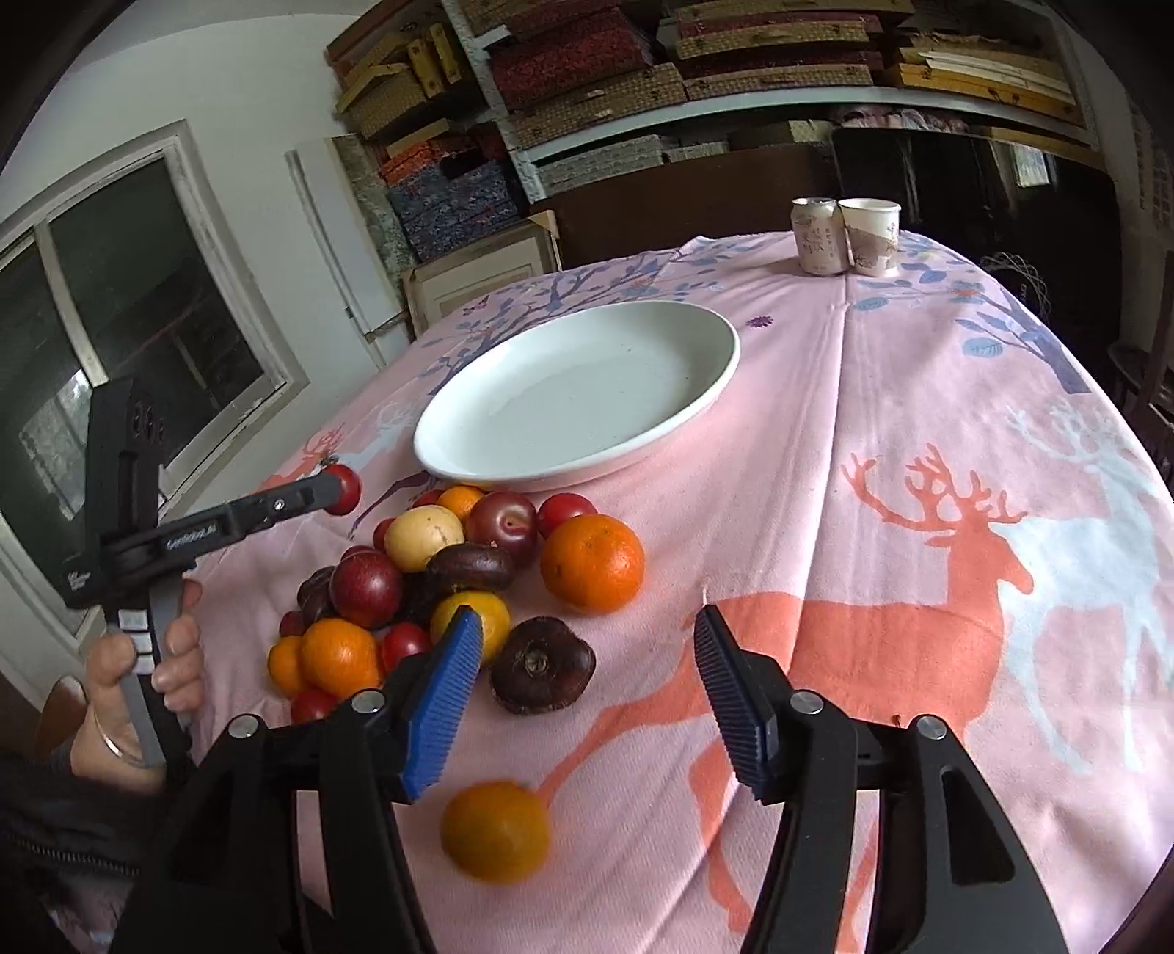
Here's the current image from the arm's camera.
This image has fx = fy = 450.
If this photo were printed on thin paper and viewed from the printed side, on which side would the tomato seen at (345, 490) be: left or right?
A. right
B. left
B
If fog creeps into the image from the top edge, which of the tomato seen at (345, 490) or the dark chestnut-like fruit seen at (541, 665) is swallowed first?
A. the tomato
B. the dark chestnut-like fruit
A
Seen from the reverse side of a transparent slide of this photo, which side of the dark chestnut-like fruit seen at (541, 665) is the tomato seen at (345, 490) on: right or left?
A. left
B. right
B
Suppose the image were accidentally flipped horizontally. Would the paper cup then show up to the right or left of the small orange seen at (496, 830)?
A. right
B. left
B
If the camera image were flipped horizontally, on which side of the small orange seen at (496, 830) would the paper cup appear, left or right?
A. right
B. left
B
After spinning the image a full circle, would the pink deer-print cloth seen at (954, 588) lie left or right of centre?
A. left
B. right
B
